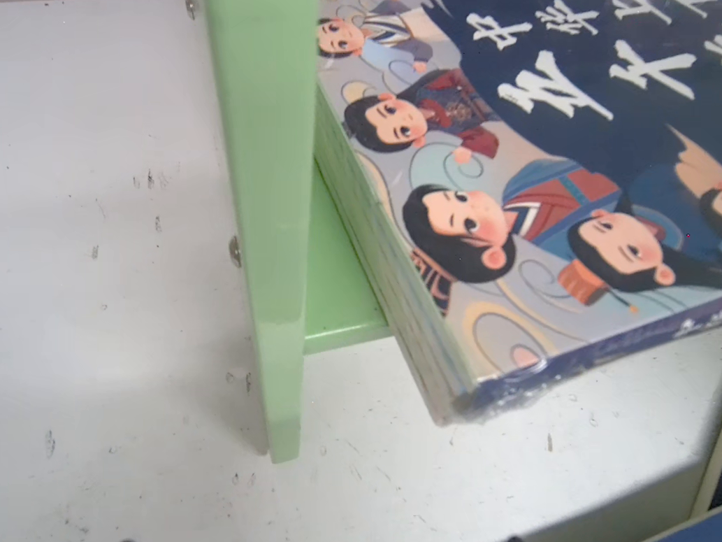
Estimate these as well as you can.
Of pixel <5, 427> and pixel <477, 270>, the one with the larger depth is pixel <5, 427>.
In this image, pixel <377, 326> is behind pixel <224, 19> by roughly 79 mm.
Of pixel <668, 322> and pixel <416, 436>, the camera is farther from pixel <416, 436>.
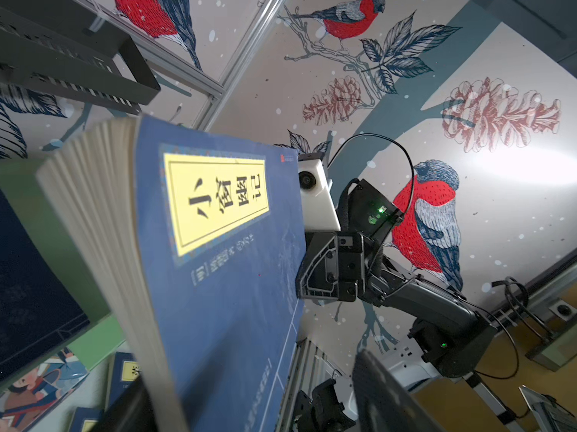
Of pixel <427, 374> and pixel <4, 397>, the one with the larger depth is pixel <427, 374>.
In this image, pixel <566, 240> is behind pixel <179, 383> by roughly 635 mm.
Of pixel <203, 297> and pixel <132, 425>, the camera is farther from pixel <203, 297>.
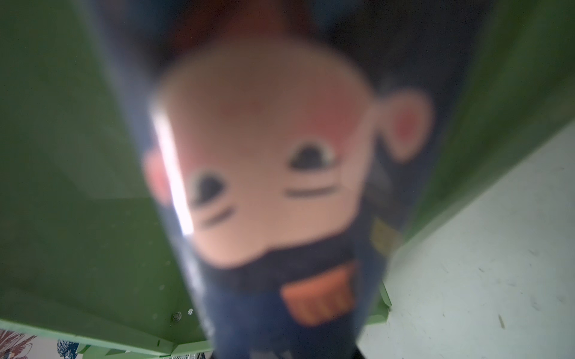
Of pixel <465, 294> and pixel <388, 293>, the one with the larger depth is pixel <388, 293>.
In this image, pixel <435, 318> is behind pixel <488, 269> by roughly 46 mm.
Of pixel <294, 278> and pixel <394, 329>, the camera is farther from pixel <394, 329>.
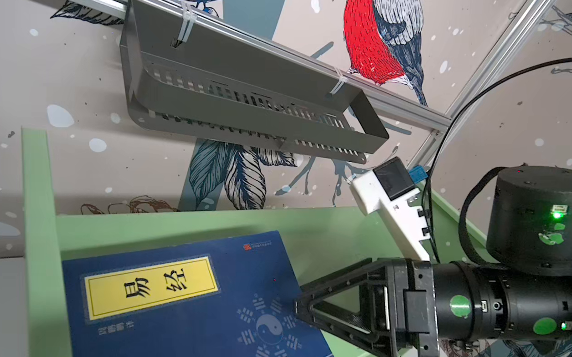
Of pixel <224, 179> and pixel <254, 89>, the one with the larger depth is pixel <224, 179>.
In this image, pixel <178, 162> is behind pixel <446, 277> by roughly 327 mm.
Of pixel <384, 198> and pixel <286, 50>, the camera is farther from pixel <286, 50>.
